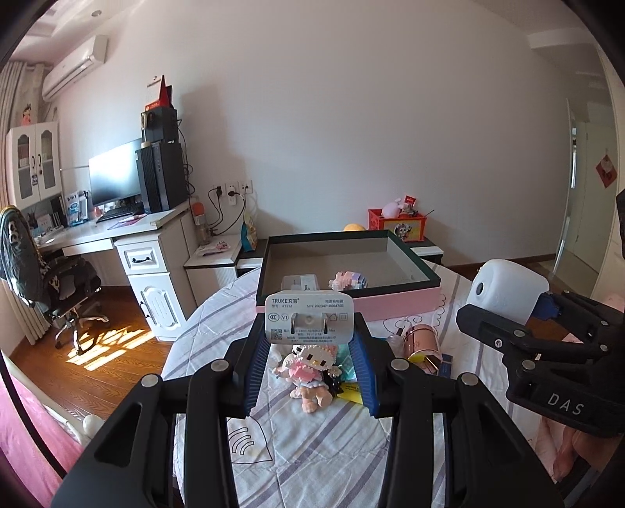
Q: From the camera's point of view, is the pink box located at (390, 303) or the white TRUKE charger located at (310, 320) farther away?
1. the white TRUKE charger 2. the pink box
A: 2. the pink box
Q: Tell me: the block doll located at (310, 367) or the point at (167, 272), which is nearer the camera?
1. the block doll located at (310, 367) 2. the point at (167, 272)
A: 1. the block doll located at (310, 367)
Q: dist the white TRUKE charger located at (310, 320) to the striped tablecloth located at (312, 441)?
1. 9 cm 2. 17 cm
A: 2. 17 cm
Q: Let me know the depth of the rose-gold cylinder located at (422, 340).
1. 25 cm 2. 14 cm
A: 1. 25 cm
Q: I'm trying to figure out if the striped tablecloth located at (312, 441) or the point at (145, 290) is closer to the camera. Which?
1. the striped tablecloth located at (312, 441) 2. the point at (145, 290)
A: 1. the striped tablecloth located at (312, 441)
Q: Based on this photo, what's the distance between the rose-gold cylinder located at (422, 340) and the block doll located at (310, 367)?
1. 27 cm 2. 14 cm
A: 2. 14 cm
Q: From the camera, how far is the point at (177, 188)?
1. 119 cm 2. 80 cm 3. 178 cm
A: 1. 119 cm
